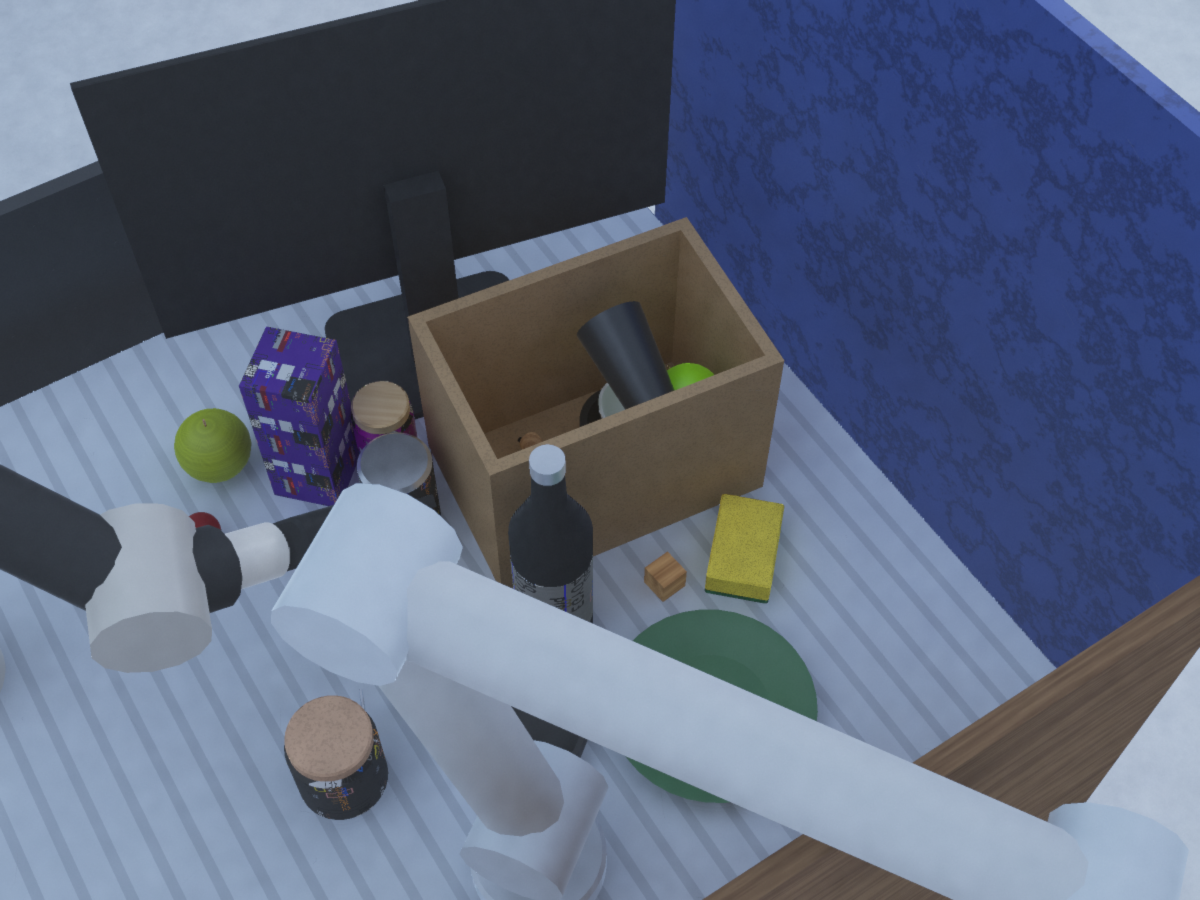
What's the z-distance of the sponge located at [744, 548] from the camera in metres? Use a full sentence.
Judging by eye, the sponge located at [744, 548] is 1.52 m from the camera.
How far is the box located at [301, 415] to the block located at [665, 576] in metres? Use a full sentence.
Between the box located at [301, 415] and the block located at [665, 576], the distance is 0.39 m.
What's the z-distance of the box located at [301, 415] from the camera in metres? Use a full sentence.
Measured from the camera, the box located at [301, 415] is 1.45 m away.
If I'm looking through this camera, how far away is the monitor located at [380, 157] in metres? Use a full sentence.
Measured from the camera, the monitor located at [380, 157] is 1.44 m away.
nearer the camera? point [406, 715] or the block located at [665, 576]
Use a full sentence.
Looking at point [406, 715] and the block located at [665, 576], the camera sits closer to point [406, 715].
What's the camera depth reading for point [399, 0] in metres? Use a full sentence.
Measured from the camera, point [399, 0] is 3.39 m away.
